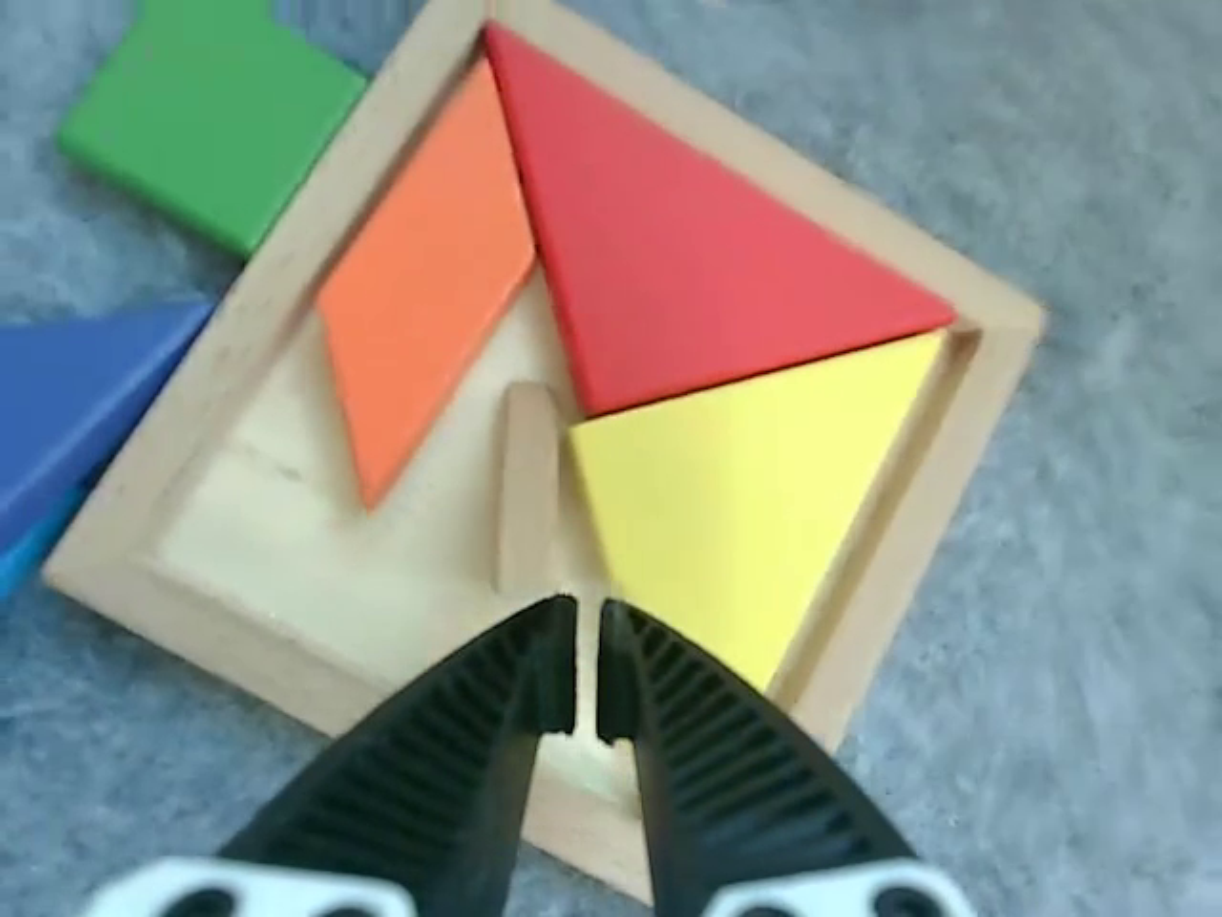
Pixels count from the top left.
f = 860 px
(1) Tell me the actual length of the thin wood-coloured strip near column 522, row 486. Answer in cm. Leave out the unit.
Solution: 3.6
